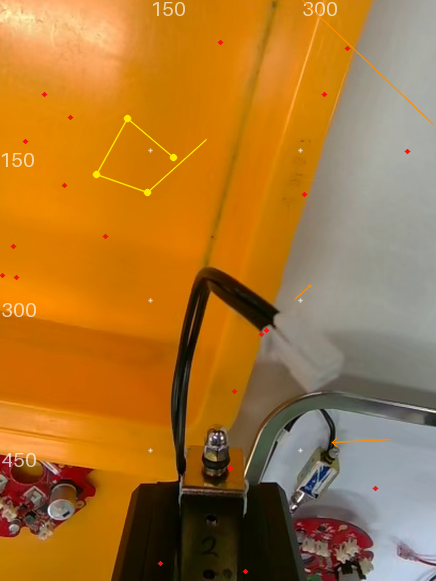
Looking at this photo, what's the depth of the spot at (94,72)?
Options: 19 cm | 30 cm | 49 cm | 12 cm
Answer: 19 cm
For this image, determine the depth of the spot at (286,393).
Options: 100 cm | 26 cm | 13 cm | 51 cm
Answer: 26 cm
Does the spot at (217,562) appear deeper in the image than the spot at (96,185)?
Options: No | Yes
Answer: No
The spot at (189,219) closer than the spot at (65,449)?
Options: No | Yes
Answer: No
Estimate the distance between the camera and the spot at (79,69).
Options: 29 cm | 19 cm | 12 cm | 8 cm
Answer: 19 cm
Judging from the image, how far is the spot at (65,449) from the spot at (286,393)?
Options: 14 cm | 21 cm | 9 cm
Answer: 14 cm
